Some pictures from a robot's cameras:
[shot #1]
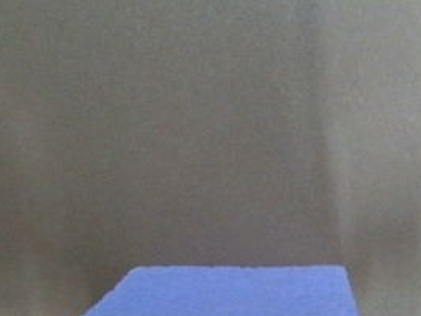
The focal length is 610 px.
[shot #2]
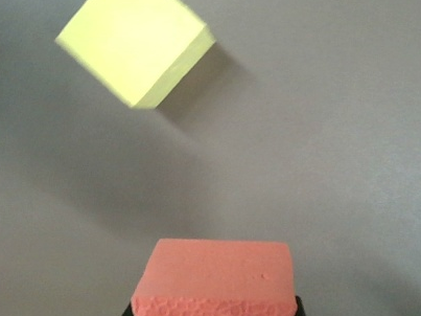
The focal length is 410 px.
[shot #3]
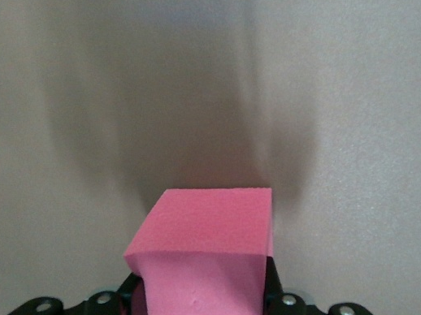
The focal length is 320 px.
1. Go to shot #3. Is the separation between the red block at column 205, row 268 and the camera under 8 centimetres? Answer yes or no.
No.
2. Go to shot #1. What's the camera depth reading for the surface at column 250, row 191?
~16.7 centimetres.
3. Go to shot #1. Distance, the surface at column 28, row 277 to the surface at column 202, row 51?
~8.0 centimetres.
